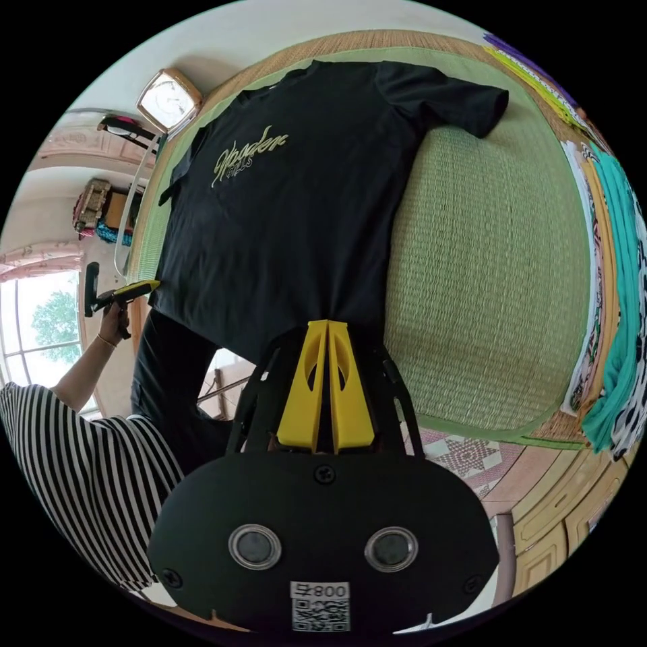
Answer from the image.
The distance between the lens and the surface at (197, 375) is 40.9 cm.
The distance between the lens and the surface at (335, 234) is 17.6 cm.
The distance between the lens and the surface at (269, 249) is 21.1 cm.
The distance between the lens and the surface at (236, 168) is 23.7 cm.
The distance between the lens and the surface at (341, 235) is 17.3 cm.
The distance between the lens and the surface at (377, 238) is 15.9 cm.
